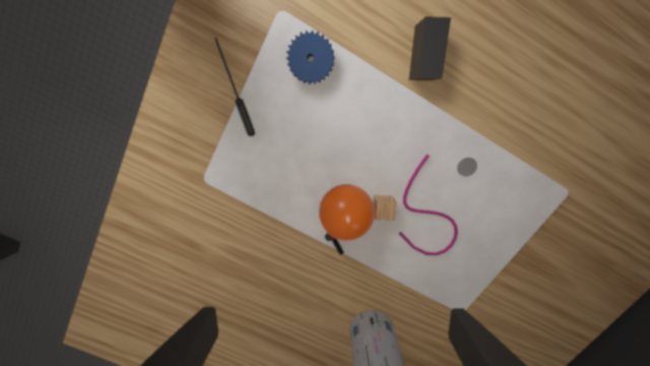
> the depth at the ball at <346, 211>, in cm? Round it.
28 centimeters
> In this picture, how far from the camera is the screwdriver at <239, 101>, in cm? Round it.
30 centimeters
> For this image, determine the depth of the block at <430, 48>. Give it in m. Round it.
0.27 meters
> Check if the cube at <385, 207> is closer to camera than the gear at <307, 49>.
no
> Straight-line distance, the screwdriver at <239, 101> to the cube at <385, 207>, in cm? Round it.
21 centimeters
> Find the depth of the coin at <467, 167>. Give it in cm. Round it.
33 centimeters
